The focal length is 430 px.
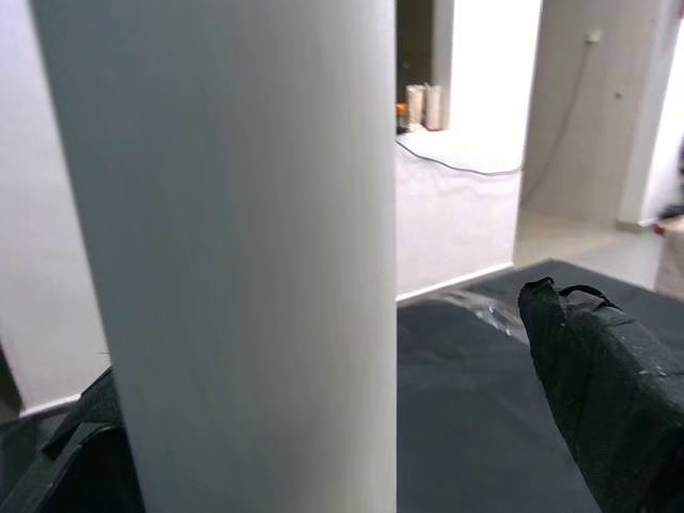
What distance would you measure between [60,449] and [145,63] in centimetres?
5.4

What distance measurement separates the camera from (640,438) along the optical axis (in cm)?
6.1

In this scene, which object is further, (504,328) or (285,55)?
(504,328)

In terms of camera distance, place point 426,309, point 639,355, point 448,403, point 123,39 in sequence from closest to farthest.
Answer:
1. point 123,39
2. point 639,355
3. point 448,403
4. point 426,309

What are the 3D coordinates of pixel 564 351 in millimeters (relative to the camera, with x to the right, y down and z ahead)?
(41, 18, 79)

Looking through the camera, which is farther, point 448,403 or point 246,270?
point 448,403

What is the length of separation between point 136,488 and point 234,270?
0.041 metres

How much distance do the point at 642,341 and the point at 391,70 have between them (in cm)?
5.9

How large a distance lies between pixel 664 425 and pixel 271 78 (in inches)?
2.65

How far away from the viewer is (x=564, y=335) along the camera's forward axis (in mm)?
79

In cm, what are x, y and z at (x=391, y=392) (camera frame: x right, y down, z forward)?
(0.9, 2.4, 7.3)

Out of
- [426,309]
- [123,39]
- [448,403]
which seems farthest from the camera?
[426,309]

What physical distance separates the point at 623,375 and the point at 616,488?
18mm

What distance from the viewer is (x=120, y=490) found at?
0.063m

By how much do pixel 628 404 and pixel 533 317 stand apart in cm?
2.8

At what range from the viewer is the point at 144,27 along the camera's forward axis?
42 mm

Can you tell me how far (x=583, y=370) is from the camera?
7.3 centimetres

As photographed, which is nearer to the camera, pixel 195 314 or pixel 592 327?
pixel 195 314

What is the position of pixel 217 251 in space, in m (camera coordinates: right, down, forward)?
(-0.014, 0.000, 0.048)

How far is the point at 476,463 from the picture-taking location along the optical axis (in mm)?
313

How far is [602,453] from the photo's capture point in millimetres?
69

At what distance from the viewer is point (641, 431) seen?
6.1cm

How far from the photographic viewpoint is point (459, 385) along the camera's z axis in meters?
0.398
